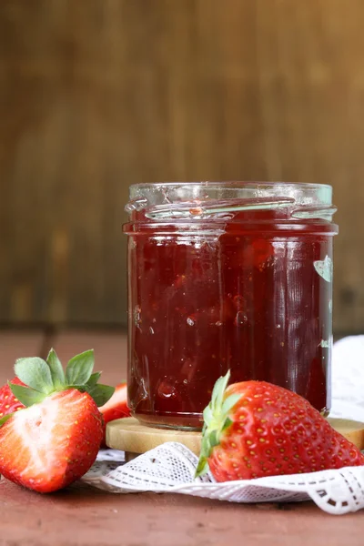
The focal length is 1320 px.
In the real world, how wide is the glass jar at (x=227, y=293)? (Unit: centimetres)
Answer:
7.4
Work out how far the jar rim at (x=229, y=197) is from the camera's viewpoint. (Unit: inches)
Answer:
17.5
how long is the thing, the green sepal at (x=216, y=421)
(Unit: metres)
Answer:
0.032
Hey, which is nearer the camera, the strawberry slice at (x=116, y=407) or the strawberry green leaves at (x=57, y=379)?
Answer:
strawberry green leaves
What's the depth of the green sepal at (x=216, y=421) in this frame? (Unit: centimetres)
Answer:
38.6
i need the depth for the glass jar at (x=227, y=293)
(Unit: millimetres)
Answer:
438
